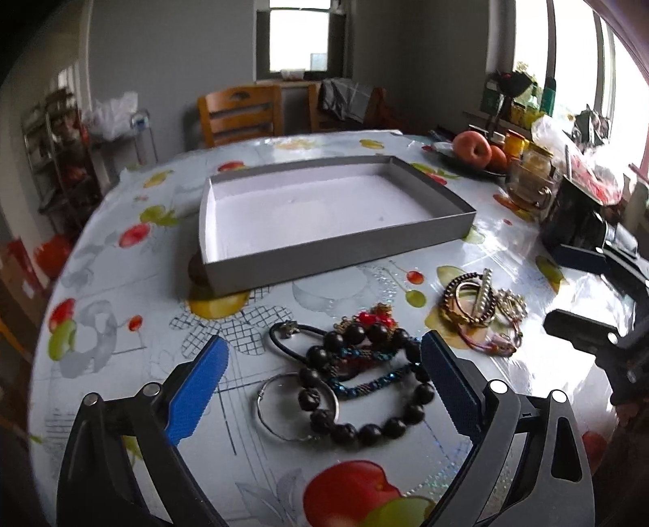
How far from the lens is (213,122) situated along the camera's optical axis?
0.962 metres

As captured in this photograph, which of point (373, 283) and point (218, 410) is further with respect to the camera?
point (373, 283)

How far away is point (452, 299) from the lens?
198 millimetres

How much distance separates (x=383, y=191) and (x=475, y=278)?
0.189m

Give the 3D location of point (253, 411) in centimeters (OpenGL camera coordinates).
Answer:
(-4.4, -8.9, -13.2)

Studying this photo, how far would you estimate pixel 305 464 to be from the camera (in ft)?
0.359

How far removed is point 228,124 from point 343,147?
0.826 metres

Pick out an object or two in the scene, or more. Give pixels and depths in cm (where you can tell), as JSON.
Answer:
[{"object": "fruit-print tablecloth", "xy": [122, 324], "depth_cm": 16.7}, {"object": "silver ring", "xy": [279, 410]}]

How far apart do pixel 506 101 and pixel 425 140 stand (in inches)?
22.62

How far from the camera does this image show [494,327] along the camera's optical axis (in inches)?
7.06

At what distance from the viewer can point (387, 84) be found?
46.25 inches

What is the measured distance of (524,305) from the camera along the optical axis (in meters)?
0.187

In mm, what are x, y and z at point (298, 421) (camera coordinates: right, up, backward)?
(-16, -93, -130)

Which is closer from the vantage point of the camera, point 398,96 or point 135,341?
point 135,341

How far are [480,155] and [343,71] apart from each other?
118.9cm

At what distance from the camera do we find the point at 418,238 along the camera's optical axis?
24.1 centimetres

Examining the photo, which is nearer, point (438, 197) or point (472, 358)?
point (472, 358)

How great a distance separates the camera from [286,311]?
192 mm
